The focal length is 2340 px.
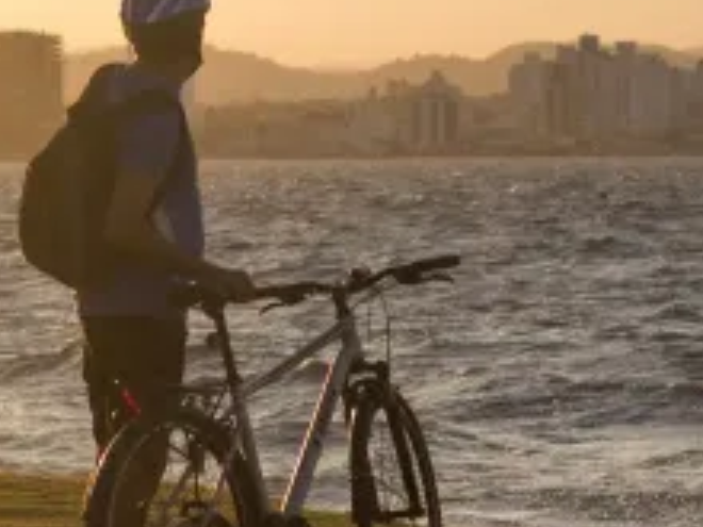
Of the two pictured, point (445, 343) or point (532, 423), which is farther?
point (445, 343)

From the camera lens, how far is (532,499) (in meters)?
20.8

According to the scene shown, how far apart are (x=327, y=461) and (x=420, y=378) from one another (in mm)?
13134

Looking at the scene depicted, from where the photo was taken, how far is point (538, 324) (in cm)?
4307

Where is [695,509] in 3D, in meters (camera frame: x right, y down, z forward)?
(2.95, 2.11, 20.12)

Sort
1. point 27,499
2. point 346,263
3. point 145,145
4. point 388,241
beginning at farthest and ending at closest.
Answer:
point 388,241 → point 346,263 → point 27,499 → point 145,145

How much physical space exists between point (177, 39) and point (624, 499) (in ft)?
45.1

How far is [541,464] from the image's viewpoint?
23340mm

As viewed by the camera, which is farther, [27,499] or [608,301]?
[608,301]

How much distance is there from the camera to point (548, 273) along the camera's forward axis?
204ft

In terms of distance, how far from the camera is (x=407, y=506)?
8895 millimetres

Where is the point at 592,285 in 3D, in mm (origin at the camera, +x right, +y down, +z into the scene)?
(5858, 543, 56714)

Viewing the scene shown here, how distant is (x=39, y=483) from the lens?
16.1 m

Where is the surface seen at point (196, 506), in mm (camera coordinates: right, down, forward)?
(-519, 813, 7866)

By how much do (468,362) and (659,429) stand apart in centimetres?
833

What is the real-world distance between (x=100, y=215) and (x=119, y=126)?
0.30 meters

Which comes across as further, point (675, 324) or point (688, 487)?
point (675, 324)

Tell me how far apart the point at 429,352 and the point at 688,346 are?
4.67 meters

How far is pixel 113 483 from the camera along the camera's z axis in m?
7.53

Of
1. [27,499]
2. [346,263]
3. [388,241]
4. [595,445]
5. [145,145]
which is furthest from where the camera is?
[388,241]

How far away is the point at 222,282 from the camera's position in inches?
295

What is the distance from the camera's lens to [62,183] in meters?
7.55

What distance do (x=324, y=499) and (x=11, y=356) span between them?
682 inches
